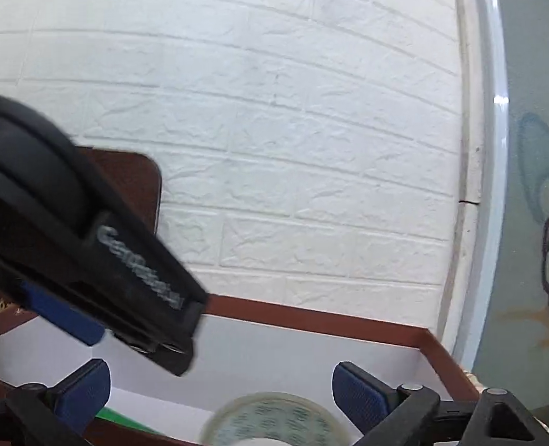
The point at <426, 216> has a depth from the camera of 58.5 centimeters.
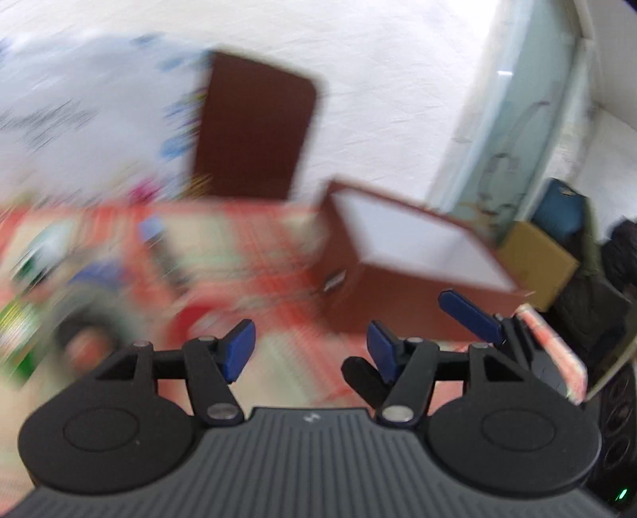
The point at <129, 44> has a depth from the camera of 25.2 centimeters.
